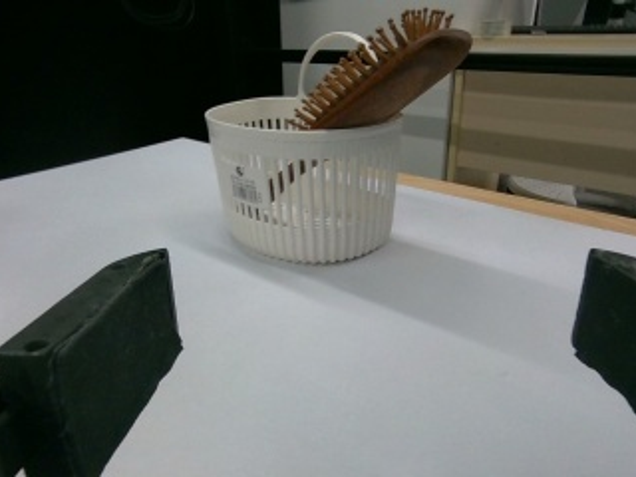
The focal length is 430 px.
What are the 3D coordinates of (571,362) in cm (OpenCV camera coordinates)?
(13.1, 6.4, 21.7)

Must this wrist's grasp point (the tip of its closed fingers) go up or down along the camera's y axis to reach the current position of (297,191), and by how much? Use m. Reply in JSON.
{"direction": "up", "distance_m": 0.038}

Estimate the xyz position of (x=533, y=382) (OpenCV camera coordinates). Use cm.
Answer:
(10.5, 7.0, 20.6)

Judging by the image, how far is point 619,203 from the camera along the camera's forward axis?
5.958ft

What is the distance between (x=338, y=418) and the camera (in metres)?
0.194

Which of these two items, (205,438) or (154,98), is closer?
(205,438)

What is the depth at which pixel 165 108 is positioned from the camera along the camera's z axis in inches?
61.12

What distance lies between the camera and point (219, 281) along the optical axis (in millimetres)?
306

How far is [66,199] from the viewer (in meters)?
0.470

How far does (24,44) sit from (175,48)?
0.456 m

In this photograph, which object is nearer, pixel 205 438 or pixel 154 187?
pixel 205 438

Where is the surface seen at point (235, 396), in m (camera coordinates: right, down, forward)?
(-0.039, 0.076, 0.209)

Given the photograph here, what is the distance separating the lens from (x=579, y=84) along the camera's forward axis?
118.6cm

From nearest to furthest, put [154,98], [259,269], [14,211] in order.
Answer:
[259,269] < [14,211] < [154,98]

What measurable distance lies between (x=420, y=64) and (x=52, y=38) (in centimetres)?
139.4

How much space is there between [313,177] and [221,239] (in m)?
0.119

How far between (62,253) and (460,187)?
423 millimetres

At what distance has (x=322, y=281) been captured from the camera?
30.0 cm

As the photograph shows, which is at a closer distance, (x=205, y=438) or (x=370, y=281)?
(x=205, y=438)

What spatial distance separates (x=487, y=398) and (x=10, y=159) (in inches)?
57.33

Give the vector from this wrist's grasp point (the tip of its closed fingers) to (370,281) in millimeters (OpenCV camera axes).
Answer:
(23, 23, 186)

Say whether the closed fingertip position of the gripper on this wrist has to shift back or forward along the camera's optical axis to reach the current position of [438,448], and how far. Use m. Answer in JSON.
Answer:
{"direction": "forward", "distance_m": 0.065}

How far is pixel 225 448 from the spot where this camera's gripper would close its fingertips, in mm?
120

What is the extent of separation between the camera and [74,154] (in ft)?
4.526

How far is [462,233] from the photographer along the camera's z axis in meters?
0.361

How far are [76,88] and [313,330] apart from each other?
1.407 m

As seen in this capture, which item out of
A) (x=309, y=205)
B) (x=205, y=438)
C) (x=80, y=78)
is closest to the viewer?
(x=205, y=438)
